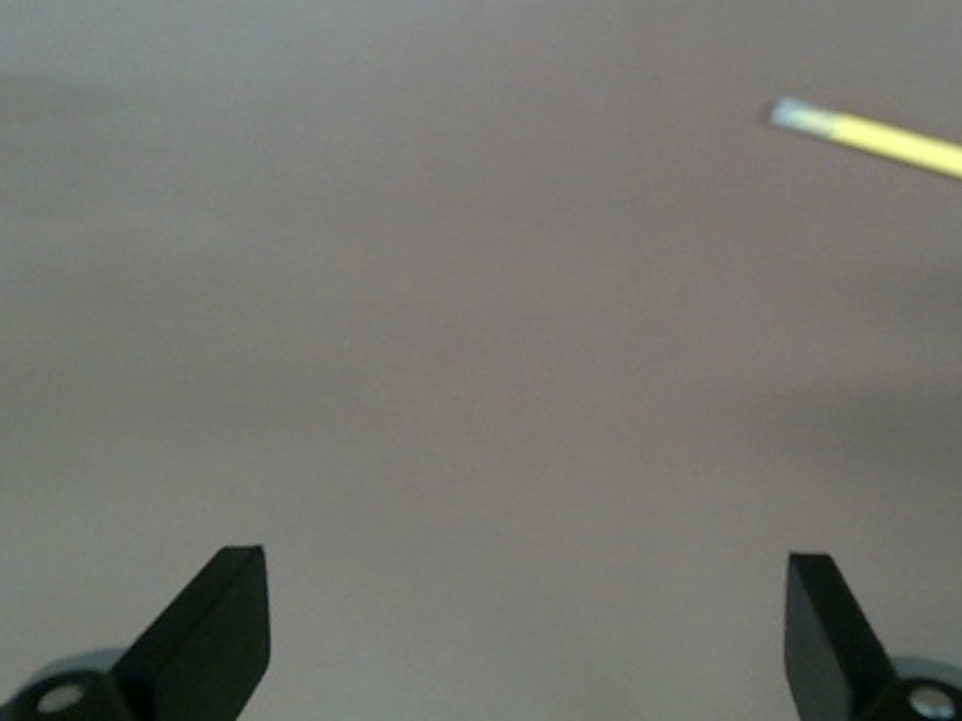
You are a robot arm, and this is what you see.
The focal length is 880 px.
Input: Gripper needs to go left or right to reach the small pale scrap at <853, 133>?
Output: Right for the small pale scrap at <853, 133>.
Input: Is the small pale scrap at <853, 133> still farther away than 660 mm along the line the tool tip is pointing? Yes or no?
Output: No
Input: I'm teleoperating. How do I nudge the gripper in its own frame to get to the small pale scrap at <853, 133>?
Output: Shift 165 mm to the right, 88 mm up and 358 mm forward.
